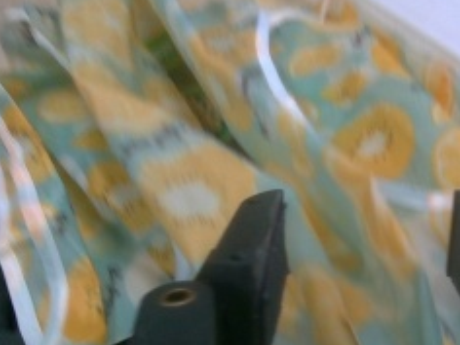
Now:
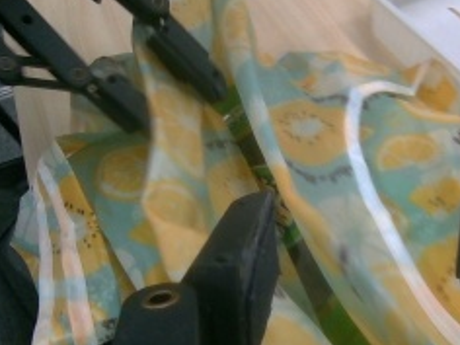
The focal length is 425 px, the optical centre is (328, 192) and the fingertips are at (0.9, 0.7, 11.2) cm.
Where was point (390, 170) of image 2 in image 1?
[302, 76]
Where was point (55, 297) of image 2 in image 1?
[10, 209]
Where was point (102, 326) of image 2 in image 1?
[54, 220]
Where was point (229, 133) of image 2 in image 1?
[159, 64]
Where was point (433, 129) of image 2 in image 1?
[334, 37]
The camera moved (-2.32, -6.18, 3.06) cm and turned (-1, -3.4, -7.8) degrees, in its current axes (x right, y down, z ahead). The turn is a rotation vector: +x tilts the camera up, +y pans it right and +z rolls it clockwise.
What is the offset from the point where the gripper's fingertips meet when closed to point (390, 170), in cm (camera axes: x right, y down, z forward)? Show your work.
In image 1: (302, 76)
Lens distortion: small
Without the rotation = (302, 76) rotated by (1, 3.4, 7.8) degrees = (344, 67)
Disparity in y = 67 - 170 = -103 px
Pixels from centre = 67 - 192 = -125 px
Depth = (focal length * move down - pixels from centre * move ahead) / disparity = (425 * (-6.18) - (-125) * 3.06) / (-103) = (-2626.5 - (-382.5)) / (-103) = -2244 / (-103) = 21.8 cm
Right of the camera = (x - centre x) * depth / focal length = (390 - 328) * 21.8 / 425 = 3.2 cm
Down from the camera = (y - centre y) * depth / focal length = (170 - 192) * 21.8 / 425 = -1.1 cm
From the fingertips = (right, down, depth) - fingertips = (3.2, -1.1, 21.8) - (0.9, 0.7, 11.2) = (2.3, -1.8, 10.6) cm
Is that point where the fingertips would close? no
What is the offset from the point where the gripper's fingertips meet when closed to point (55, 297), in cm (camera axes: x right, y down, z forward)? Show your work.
In image 1: (10, 209)
Lens distortion: small
Without the rotation = (10, 209) rotated by (1, 3.4, 7.8) degrees = (49, 161)
Disparity in y = 161 - 297 = -136 px
Pixels from centre = 161 - 192 = -31 px
Depth = (focal length * move down - pixels from centre * move ahead) / disparity = (425 * (-6.18) - (-31) * 3.06) / (-136) = (-2626.5 - (-94.86)) / (-136) = -2531.64 / (-136) = 18.6 cm
Right of the camera = (x - centre x) * depth / focal length = (55 - 328) * 18.6 / 425 = -11.9 cm
Down from the camera = (y - centre y) * depth / focal length = (297 - 192) * 18.6 / 425 = 4.6 cm
From the fingertips = (right, down, depth) - fingertips = (-11.9, 4.6, 18.6) - (0.9, 0.7, 11.2) = (-12.8, 3.9, 7.4) cm
Is that point where the fingertips would close? no
